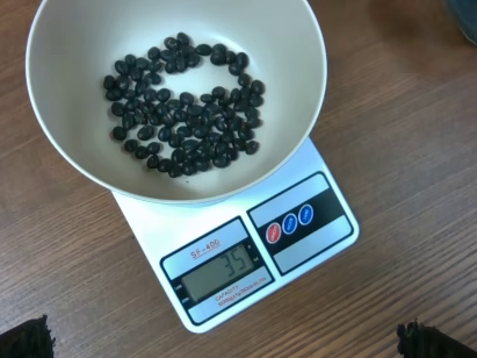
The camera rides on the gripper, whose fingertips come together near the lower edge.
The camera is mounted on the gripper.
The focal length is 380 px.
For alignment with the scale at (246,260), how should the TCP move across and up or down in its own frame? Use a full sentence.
The in-plane displacement from the gripper axis to the scale at (246,260) amounts to 8 mm right and 86 mm down.
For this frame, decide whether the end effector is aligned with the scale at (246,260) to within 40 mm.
Nope.
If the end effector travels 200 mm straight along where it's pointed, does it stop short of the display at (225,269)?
Nope.
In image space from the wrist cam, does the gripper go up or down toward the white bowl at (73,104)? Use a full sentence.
For the fingers to point right at the white bowl at (73,104), the wrist-cam view says move up.
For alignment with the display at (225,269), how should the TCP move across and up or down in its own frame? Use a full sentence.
To line the gripper up with the display at (225,269) in its own frame, it should move 7 mm left and 90 mm down.
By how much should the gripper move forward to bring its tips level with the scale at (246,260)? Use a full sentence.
The scale at (246,260) lies ahead of the gripper tips, along the gripper axis, by 164 mm.
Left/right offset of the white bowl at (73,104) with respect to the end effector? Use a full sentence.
The left-right offset of the white bowl at (73,104) with respect to the end effector is 104 mm left.
